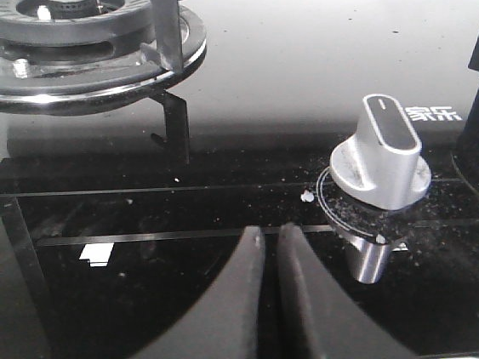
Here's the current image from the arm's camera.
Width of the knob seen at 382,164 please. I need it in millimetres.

Somewhere near 40 millimetres.

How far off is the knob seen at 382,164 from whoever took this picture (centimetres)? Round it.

It's about 17 centimetres away.

